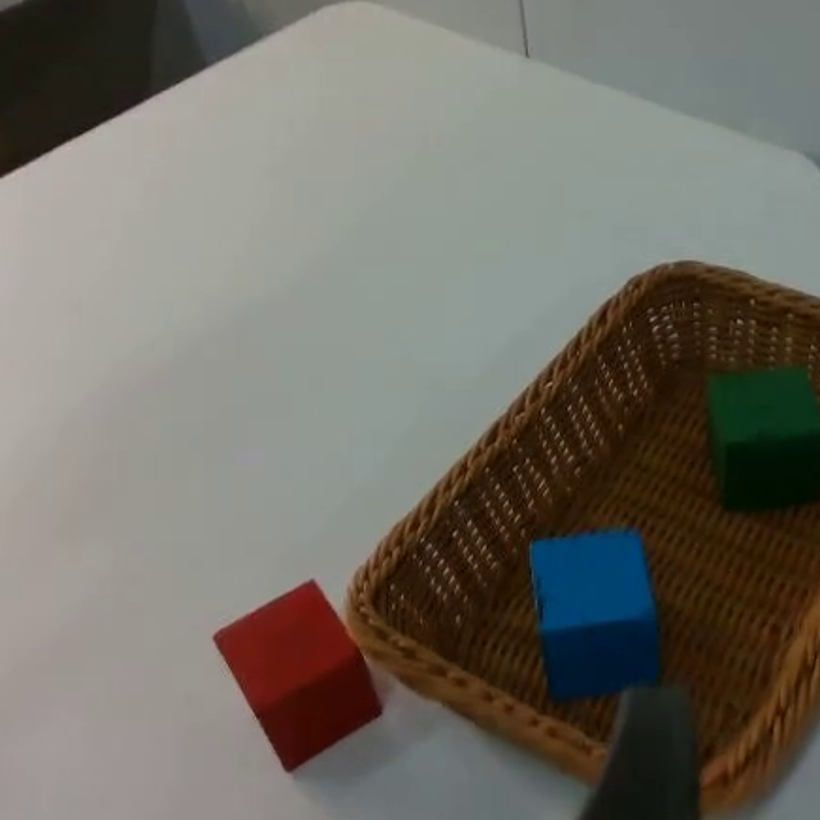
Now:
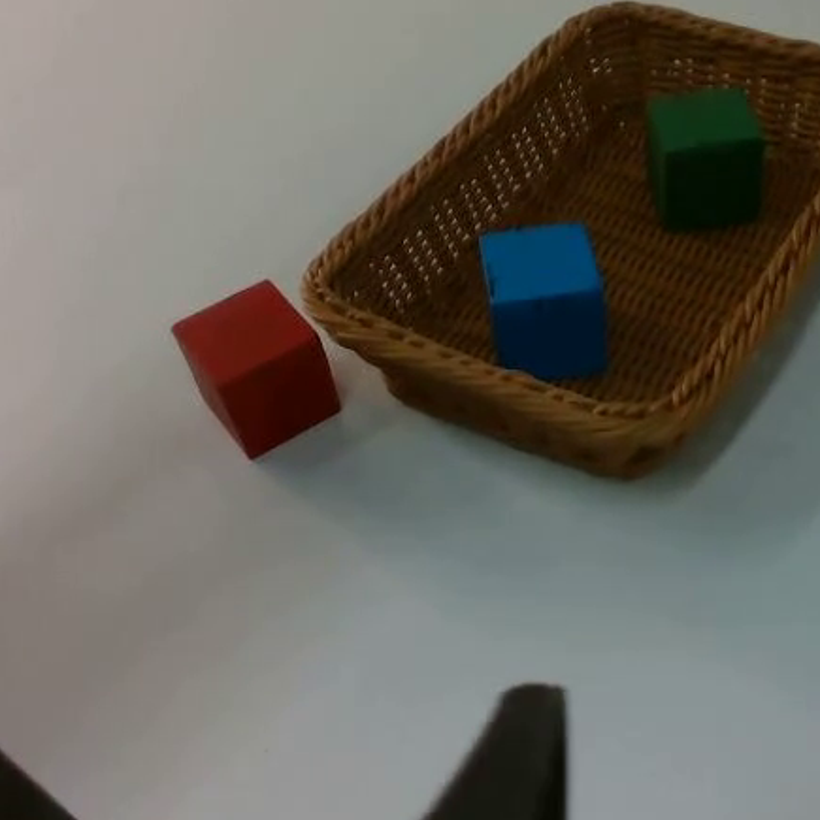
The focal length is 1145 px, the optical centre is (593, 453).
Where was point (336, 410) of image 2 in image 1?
[377, 712]
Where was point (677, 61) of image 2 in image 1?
[739, 320]
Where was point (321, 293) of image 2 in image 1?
[365, 613]
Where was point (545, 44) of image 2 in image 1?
[605, 309]
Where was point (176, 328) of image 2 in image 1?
[218, 638]
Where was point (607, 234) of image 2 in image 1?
[664, 510]
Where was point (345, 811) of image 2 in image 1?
out of view
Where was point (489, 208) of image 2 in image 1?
[542, 484]
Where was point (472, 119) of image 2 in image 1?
[527, 397]
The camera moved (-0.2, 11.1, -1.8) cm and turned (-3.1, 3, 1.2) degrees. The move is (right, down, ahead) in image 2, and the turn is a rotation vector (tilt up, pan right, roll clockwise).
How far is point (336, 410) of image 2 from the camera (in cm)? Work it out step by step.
Match in image 1: (377, 712)
Lens distortion: small
Without the rotation = (377, 712) rotated by (3.1, -3, -1.2) degrees = (322, 655)
Parallax in y = 655 - 410 = 245 px
Pixels from centre = 655 - 453 = 202 px
Depth = (focal length * move down - pixels from centre * move ahead) / parallax = (1145 * 11.1 - 202 * (-1.8)) / 245 = (12709.5 - (-363.6)) / 245 = 13073.1 / 245 = 53.4 cm
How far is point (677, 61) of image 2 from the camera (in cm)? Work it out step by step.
Match in image 1: (739, 320)
Lens distortion: small
Without the rotation = (739, 320) rotated by (3.1, -3, -1.2) degrees = (676, 255)
Parallax in y = 255 - 61 = 194 px
Pixels from centre = 255 - 453 = -198 px
Depth = (focal length * move down - pixels from centre * move ahead) / parallax = (1145 * 11.1 - (-198) * (-1.8)) / 194 = (12709.5 - 356.4) / 194 = 12353.1 / 194 = 63.7 cm
